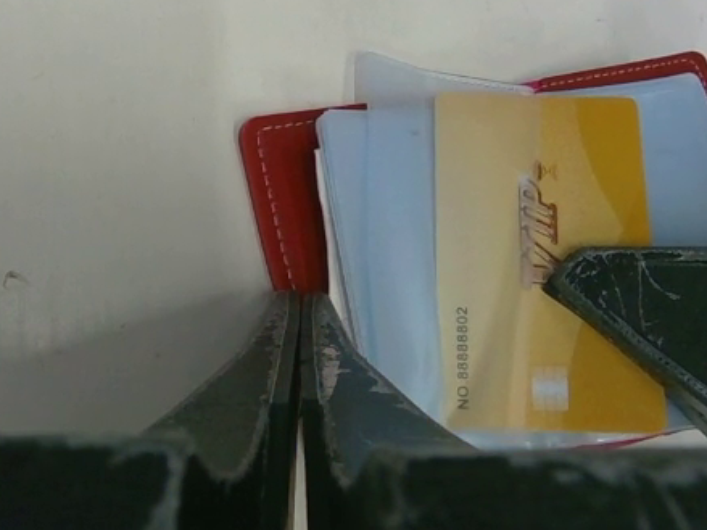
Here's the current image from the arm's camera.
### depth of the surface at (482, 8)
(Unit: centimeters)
It's 20 cm away.

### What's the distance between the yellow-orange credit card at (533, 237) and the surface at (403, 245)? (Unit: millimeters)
36 mm

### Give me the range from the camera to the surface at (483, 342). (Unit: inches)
It's 7 in away.

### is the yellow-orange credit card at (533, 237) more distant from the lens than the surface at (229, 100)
Yep.

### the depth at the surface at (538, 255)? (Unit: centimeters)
17 cm from the camera.

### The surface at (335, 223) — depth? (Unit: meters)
The camera is 0.15 m from the surface at (335, 223).

